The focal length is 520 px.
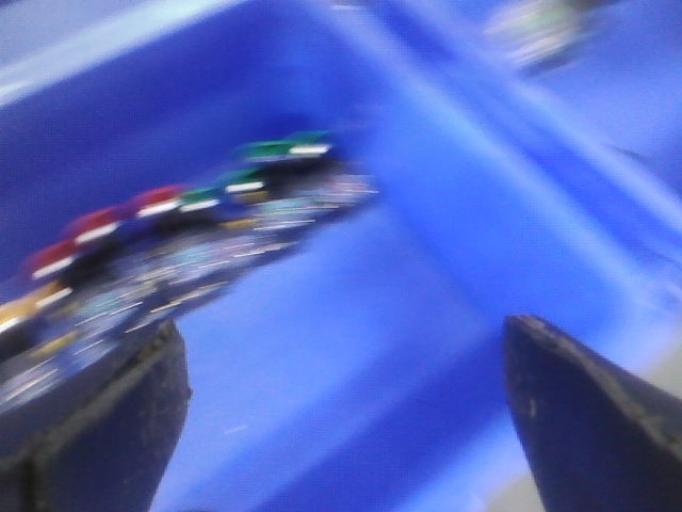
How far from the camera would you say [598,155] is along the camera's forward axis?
29.8 centimetres

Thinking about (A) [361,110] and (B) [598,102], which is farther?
(B) [598,102]

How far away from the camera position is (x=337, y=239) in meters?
0.453

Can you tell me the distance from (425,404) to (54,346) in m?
0.272

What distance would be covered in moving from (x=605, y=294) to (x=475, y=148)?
10.5cm

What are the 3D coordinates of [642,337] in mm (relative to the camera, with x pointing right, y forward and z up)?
(141, 247, -49)

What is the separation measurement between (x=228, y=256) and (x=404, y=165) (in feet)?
0.502

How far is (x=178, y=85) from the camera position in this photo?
1.228ft

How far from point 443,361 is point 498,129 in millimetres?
180

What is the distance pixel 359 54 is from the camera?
35.0cm

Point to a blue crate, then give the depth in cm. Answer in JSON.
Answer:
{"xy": [352, 299], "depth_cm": 42.9}

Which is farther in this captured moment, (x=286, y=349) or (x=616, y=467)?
(x=286, y=349)

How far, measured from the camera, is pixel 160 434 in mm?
97

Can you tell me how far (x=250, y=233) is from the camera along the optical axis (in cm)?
42.1

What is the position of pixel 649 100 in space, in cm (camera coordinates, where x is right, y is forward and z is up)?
(31.6, 54.1, 13.5)

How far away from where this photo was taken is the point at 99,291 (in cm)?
36.3

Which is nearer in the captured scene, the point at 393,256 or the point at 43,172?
the point at 43,172

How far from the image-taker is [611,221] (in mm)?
323
